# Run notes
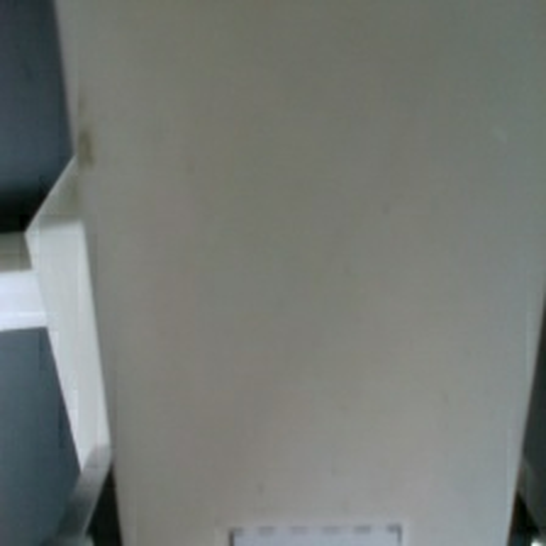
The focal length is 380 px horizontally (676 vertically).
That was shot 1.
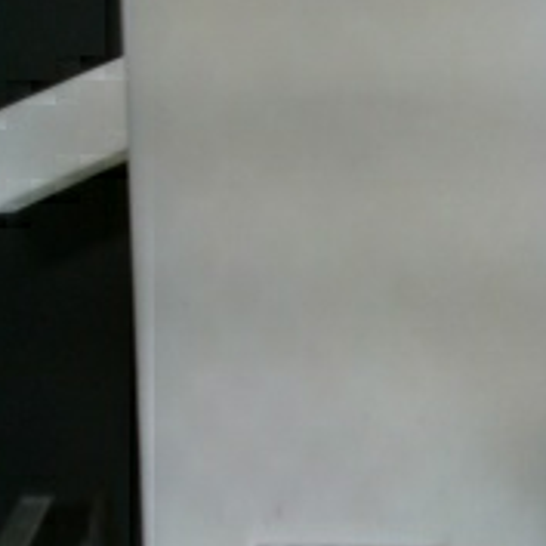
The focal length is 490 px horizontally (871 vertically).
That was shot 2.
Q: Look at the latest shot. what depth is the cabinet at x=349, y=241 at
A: 6.2 centimeters
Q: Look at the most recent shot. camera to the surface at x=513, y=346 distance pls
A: 6.1 centimeters
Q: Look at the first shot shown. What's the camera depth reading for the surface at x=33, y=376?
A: 24.7 centimeters
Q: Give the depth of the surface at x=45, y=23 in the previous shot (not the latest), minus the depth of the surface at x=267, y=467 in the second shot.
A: 13.1 centimeters
